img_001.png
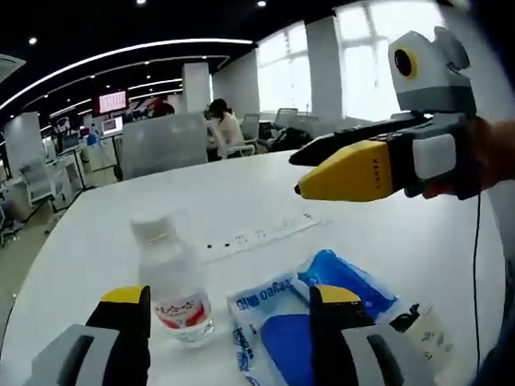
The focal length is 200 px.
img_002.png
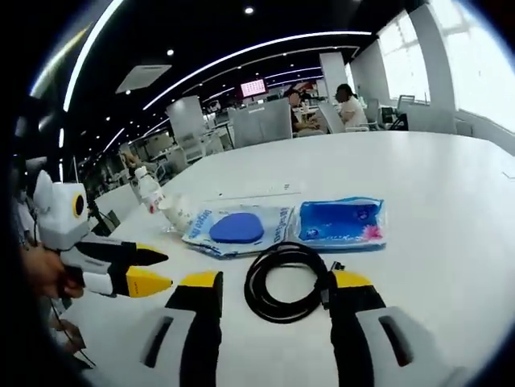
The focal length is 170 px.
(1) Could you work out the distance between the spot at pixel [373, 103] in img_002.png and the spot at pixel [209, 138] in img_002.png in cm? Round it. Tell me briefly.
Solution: approx 323 centimeters
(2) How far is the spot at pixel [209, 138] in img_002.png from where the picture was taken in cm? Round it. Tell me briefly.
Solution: It's about 332 centimeters away.
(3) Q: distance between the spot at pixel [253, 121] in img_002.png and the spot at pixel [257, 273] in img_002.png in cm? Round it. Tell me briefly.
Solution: Best guess: 108 centimeters.
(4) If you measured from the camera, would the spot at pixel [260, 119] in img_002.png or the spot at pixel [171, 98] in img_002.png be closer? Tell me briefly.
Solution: The spot at pixel [260, 119] in img_002.png is closest.
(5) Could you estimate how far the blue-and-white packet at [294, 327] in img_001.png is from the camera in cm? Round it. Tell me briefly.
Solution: About 20 centimeters.
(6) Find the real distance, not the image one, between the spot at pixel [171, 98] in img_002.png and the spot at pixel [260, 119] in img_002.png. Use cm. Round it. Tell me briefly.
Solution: It comes to 563 centimeters.
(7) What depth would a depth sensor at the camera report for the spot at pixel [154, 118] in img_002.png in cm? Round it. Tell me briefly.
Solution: I'd say 465 centimeters.
